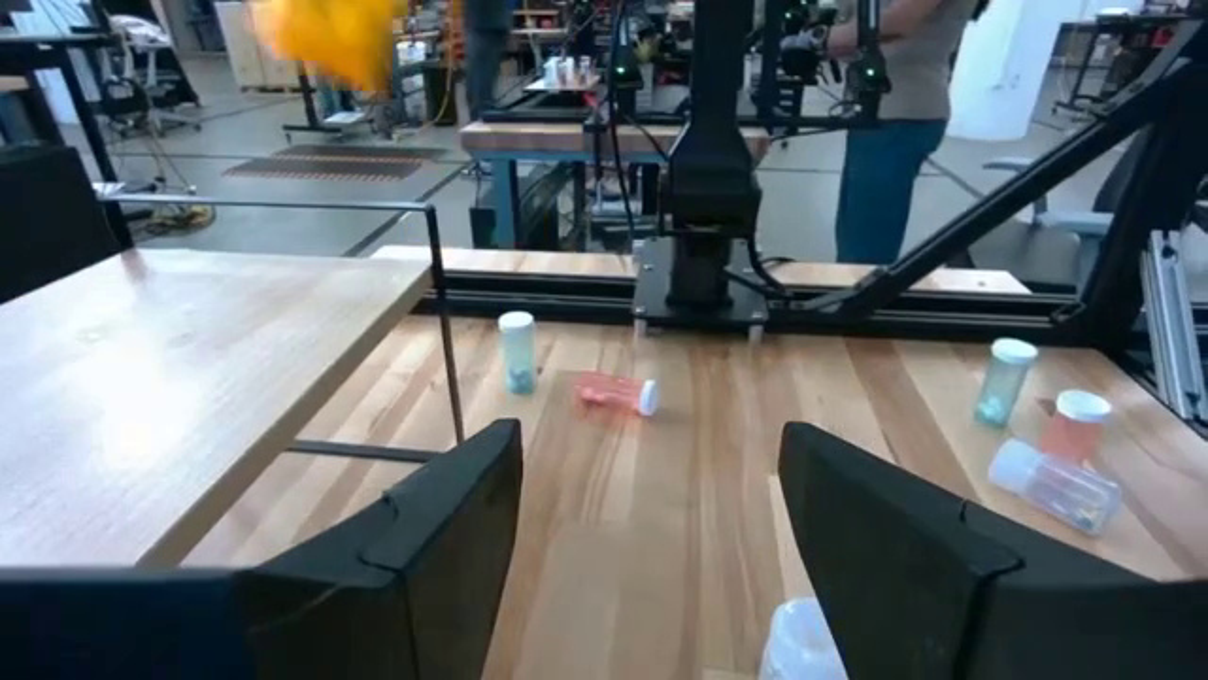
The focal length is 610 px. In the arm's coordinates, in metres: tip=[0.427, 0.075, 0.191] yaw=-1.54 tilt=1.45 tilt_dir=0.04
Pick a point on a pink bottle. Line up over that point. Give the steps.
Pink bottle: at (606, 390)
Going straight down, the gripper lands: below the picture
Gap right in the picture: about -0.017 m
Gap up in the picture: about 0.326 m
Picture right, in the arm's axes = (cos(yaw), sin(yaw)) = (cos(-1.54), sin(-1.54)) = (0.031, -1.000)
Picture up, in the arm's axes = (-sin(yaw), cos(yaw)) = (1.000, 0.031)
Move = gap right * picture right + gap up * picture up = -0.017 * (0.031, -1.000) + 0.326 * (1.000, 0.031) = (0.325, 0.027) m
Target = tip + move = (0.427, 0.075) + (0.325, 0.027) = (0.752, 0.102) m
Distance to move = sqrt(0.325^2 + 0.027^2) = 0.326 m
Lined up to begin with (within 0.02 m)? 0.326 >= 0.02, so no
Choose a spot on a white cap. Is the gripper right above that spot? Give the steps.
White cap: at (1016, 459)
Going straight down, the gripper lands: below the picture
Gap right in the picture: about 0.238 m
Gap up in the picture: about 0.217 m
Picture right, in the arm's axes = (cos(yaw), sin(yaw)) = (cos(-1.54), sin(-1.54)) = (0.031, -1.000)
Picture up, in the arm's axes = (-sin(yaw), cos(yaw)) = (1.000, 0.031)
Move = gap right * picture right + gap up * picture up = 0.238 * (0.031, -1.000) + 0.217 * (1.000, 0.031) = (0.224, -0.231) m
Target = tip + move = (0.427, 0.075) + (0.224, -0.231) = (0.651, -0.156) m
Distance to move = sqrt(0.224^2 + (-0.231)^2) = 0.322 m
Lined up (within 0.02 m)? 0.322 >= 0.02, so no
